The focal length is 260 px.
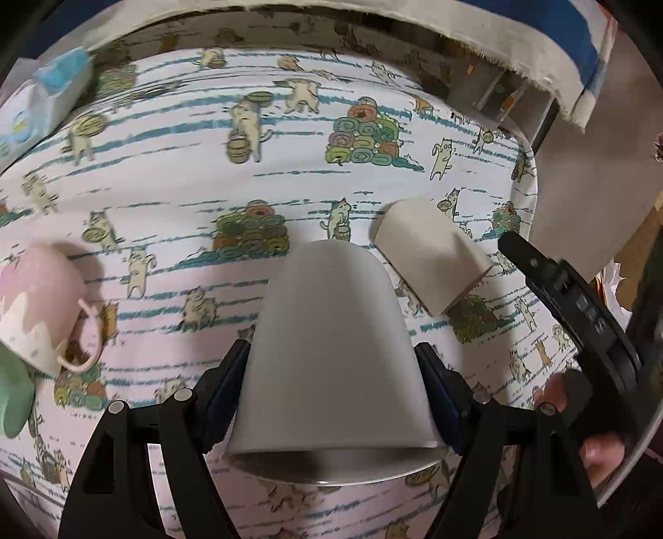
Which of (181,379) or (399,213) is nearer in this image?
(181,379)

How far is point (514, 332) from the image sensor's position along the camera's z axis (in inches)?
9.53

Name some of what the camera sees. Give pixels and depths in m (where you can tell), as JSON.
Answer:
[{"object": "pink mug", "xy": [41, 302]}, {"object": "wipes pack", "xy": [41, 103]}, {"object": "white cup", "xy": [331, 356], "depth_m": 0.081}, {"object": "green cup", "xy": [12, 398]}, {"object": "cat-print cloth", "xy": [165, 174], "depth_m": 0.150}]

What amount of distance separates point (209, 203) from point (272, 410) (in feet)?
0.583

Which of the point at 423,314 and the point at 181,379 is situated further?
the point at 423,314

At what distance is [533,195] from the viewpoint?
0.938 feet

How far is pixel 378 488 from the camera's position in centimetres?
13.2

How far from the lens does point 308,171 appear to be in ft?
0.654

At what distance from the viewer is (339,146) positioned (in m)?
0.189

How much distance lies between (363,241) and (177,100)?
221 millimetres

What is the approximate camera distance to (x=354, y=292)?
10.9 centimetres

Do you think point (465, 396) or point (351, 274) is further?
point (351, 274)

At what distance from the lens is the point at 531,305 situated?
275mm

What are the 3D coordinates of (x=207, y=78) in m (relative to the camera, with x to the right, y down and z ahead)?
(-0.094, -0.152, 0.134)

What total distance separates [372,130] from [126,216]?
224 millimetres

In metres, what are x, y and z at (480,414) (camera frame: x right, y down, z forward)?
(0.047, 0.043, 0.060)

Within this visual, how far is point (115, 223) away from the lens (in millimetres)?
162

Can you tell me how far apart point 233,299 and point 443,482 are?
0.759 ft
